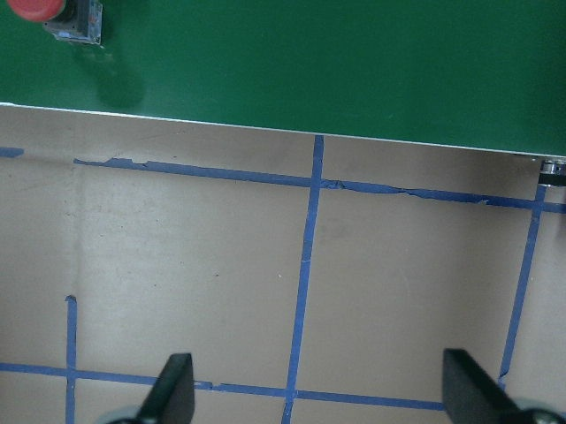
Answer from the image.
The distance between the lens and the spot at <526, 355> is 46.2cm.
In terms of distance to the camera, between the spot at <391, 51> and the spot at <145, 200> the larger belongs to the spot at <145, 200>.
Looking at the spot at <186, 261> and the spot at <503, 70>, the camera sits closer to the spot at <503, 70>.
